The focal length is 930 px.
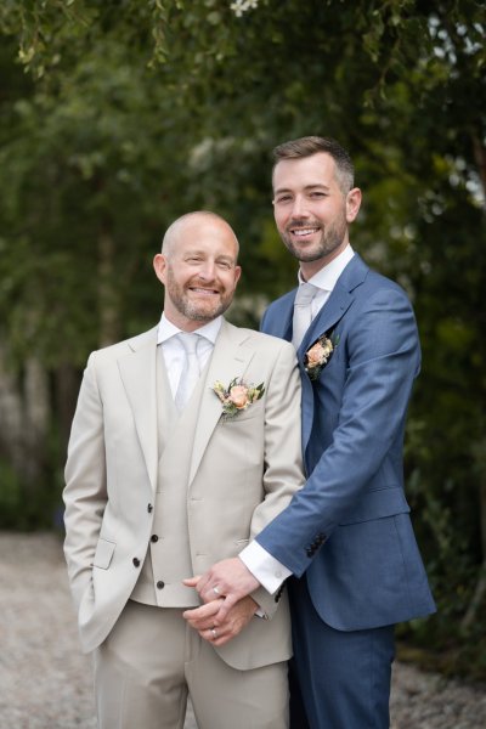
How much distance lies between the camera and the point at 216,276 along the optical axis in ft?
9.10

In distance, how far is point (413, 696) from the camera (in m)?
5.19

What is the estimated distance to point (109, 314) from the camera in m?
10.9

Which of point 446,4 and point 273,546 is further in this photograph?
point 446,4

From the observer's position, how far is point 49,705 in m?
5.37

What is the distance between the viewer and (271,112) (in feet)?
20.2

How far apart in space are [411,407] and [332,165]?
12.5 ft

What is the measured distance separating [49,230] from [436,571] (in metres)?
6.87

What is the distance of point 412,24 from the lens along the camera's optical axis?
3.53 meters

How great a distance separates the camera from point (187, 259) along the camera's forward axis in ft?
9.14

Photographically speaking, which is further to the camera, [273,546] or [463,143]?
[463,143]

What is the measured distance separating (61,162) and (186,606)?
8.82 metres

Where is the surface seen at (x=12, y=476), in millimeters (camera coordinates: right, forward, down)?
(-3237, 13008, 1580)

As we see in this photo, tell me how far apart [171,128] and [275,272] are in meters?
2.65

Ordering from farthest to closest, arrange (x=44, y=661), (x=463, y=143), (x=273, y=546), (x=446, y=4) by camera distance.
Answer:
(x=44, y=661) > (x=463, y=143) > (x=446, y=4) > (x=273, y=546)

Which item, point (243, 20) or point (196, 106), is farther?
point (196, 106)

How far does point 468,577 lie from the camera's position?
5.44m

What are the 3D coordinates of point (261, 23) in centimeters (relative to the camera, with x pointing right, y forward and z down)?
(9, 453, -167)

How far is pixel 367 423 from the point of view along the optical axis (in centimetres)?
262

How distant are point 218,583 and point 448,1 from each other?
270 cm

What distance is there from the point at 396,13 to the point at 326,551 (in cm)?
193

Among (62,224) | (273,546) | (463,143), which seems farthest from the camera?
(62,224)

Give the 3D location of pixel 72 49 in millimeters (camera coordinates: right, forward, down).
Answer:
(-940, 5098, -1737)
